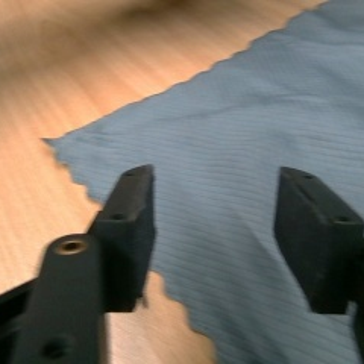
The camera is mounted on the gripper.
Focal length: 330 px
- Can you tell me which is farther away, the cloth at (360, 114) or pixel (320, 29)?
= pixel (320, 29)
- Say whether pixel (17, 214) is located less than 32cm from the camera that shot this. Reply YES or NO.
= YES
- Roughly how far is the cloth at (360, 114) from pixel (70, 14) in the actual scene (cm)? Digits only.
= 20.1
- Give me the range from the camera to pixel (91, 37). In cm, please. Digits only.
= 21.2
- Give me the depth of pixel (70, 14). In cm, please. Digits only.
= 23.2
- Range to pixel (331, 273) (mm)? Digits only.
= 71
